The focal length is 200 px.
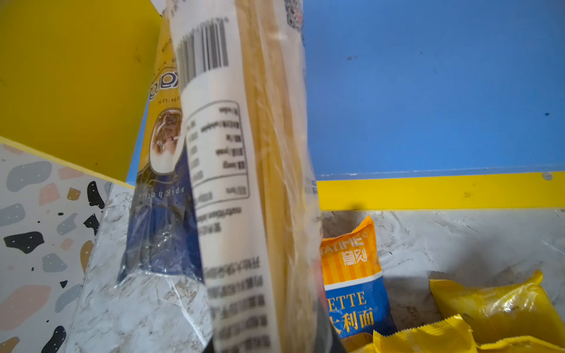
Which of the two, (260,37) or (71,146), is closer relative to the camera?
(260,37)

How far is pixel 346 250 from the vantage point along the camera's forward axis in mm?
224

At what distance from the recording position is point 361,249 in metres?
0.223

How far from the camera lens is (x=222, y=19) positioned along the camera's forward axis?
0.213 feet

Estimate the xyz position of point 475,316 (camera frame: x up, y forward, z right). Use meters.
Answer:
(-0.120, 0.195, 0.195)

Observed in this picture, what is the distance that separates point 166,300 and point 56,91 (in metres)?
0.273

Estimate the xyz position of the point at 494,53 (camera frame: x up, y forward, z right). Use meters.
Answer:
(0.097, 0.155, 0.169)

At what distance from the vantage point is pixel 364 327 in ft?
0.666

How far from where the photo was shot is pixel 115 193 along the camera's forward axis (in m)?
0.373

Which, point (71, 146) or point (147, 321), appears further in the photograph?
point (147, 321)

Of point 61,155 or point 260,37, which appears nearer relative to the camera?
point 260,37

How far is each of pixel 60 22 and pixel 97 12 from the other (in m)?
0.038

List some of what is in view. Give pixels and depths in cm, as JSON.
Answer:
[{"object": "yellow side panel", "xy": [76, 76], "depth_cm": 15.6}]

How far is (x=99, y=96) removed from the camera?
0.172 metres

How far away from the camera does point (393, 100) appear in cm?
16.1

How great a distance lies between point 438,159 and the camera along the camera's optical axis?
5.60 inches

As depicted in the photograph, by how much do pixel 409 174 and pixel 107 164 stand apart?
9.96 inches

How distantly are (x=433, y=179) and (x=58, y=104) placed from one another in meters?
0.386
